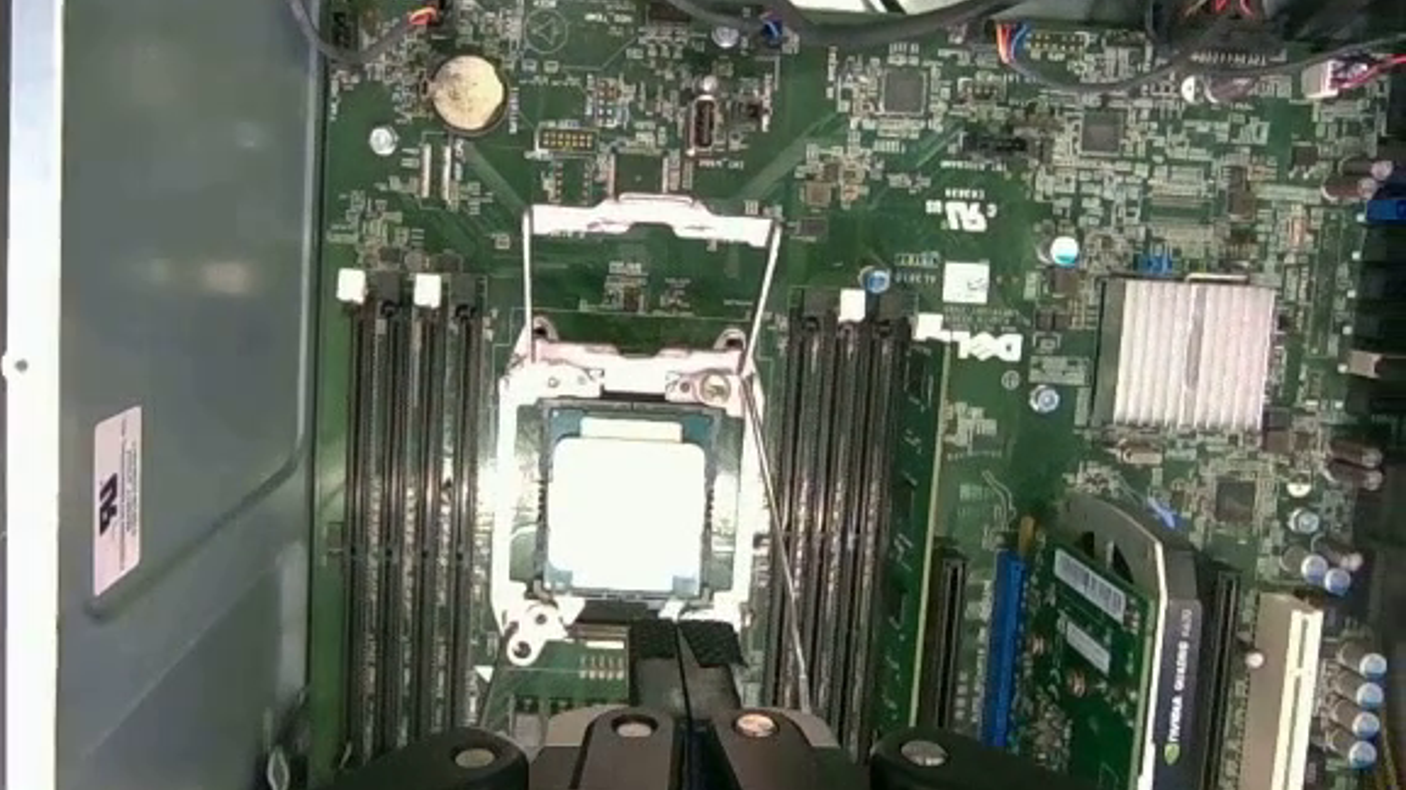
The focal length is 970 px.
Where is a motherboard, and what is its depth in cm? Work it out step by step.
Pixel: (922, 364)
Edge pixels: (318, 386), (1383, 455)
Apparent size = √((1383 − 318)² + (455 − 386)²) = 1067 px
Actual size ≈ 31.3 cm
Distance = focal length × actual size ÷ apparent size = 970 × 31.3 ÷ 1067 = 28.5 cm
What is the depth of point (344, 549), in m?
0.282
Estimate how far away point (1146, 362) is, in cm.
27.5
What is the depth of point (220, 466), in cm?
21.9
